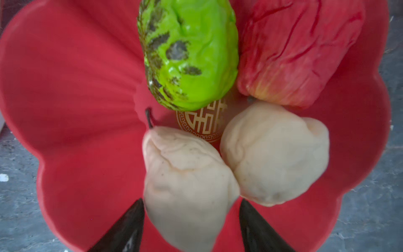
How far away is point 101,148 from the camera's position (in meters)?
0.113

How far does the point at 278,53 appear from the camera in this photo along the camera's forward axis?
0.262 ft

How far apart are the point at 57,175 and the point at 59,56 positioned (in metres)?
0.073

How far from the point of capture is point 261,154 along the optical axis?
87 millimetres

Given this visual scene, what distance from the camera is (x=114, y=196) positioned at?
0.115m

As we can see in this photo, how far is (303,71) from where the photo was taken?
0.079 m

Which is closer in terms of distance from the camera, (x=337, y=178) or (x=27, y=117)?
(x=27, y=117)

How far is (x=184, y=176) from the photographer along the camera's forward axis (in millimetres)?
81

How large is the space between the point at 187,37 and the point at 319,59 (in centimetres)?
7.5

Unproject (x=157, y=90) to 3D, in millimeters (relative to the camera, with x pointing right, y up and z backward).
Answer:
(-23, 21, -90)

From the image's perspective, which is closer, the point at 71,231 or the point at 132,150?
the point at 71,231

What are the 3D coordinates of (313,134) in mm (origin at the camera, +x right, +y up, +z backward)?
(72, -5, -84)

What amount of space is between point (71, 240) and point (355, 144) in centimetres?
21.6

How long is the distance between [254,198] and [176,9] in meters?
0.114

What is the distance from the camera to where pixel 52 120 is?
0.094m

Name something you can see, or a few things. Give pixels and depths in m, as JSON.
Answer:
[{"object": "cream pear", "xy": [185, 178], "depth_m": 0.081}, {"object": "red fruit", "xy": [294, 50], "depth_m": 0.077}, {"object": "green bumpy fruit", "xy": [190, 54], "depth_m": 0.066}, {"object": "red dish", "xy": [76, 109], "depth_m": 0.104}]

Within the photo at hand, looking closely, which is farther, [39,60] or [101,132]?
[101,132]

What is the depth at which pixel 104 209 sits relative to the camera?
108 mm
